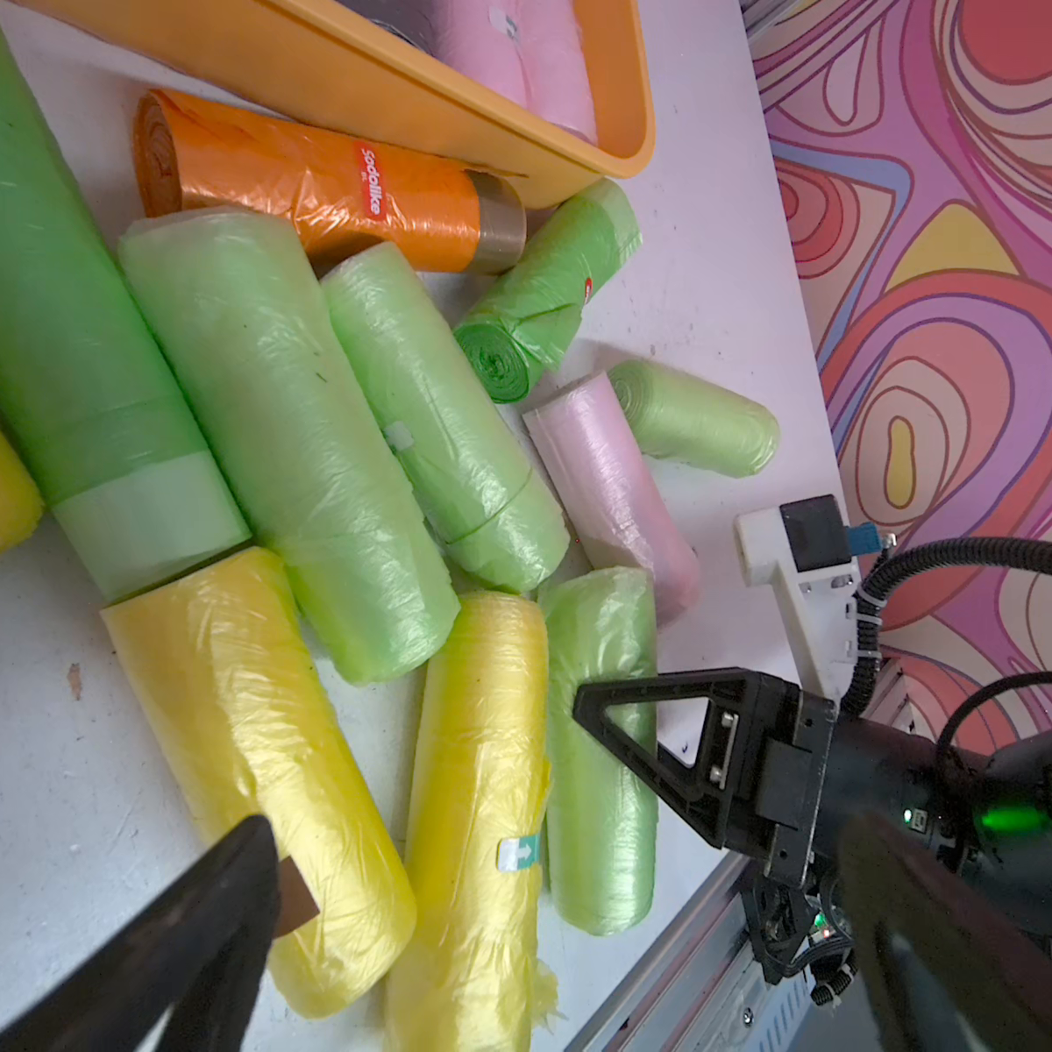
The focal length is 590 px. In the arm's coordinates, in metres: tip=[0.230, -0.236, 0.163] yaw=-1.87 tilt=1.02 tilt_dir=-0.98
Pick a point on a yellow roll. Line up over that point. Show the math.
Yellow roll: at (273, 749)
Spot straight below the gripper: (283, 777)
Gap right in the picture: about -0.003 m
Gap up in the picture: about 0.007 m
Picture right, in the arm's axes = (cos(yaw), sin(yaw)) = (cos(-1.87), sin(-1.87)) = (-0.295, -0.956)
Picture up, in the arm's axes = (-sin(yaw), cos(yaw)) = (0.956, -0.295)
Move = gap right * picture right + gap up * picture up = -0.003 * (-0.295, -0.956) + 0.007 * (0.956, -0.295) = (0.008, 0.001) m
Target = tip + move = (0.230, -0.236) + (0.008, 0.001) = (0.238, -0.235) m
Length of the move = sqrt(0.008^2 + 0.001^2) = 0.008 m
Lined up before moving (within 0.02 m)? 0.008 < 0.02, so yes
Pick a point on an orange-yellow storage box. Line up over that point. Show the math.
Orange-yellow storage box: at (345, 81)
Spot straight below the gripper: (283, 777)
Gap right in the picture: about -0.006 m, after correcting for the viewing angle (in raw pixels, the point is right of the landing spot)
Gap up in the picture: about 0.218 m
Picture right, in the arm's axes = (cos(yaw), sin(yaw)) = (cos(-1.87), sin(-1.87)) = (-0.295, -0.956)
Picture up, in the arm's axes = (-sin(yaw), cos(yaw)) = (0.956, -0.295)
Move = gap right * picture right + gap up * picture up = -0.006 * (-0.295, -0.956) + 0.218 * (0.956, -0.295) = (0.210, -0.059) m
Target = tip + move = (0.230, -0.236) + (0.210, -0.059) = (0.440, -0.295) m
Length of the move = sqrt(0.210^2 + (-0.059)^2) = 0.218 m
Lined up before moving (within 0.02 m)? 0.218 >= 0.02, so no
